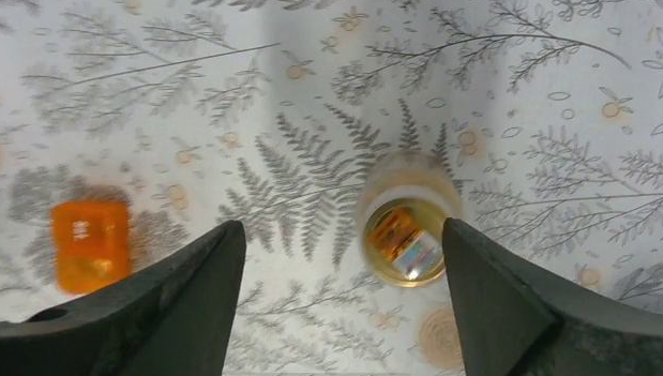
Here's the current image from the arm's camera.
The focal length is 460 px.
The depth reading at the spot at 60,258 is 29.5 cm.
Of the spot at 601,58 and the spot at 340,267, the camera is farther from the spot at 340,267.
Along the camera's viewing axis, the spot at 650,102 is 24.3 cm out.
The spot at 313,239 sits 29.0 cm from the camera.
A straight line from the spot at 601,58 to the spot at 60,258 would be 33.9 cm long.
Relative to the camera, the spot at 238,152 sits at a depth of 28.5 cm.
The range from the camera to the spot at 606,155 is 25.2 cm.
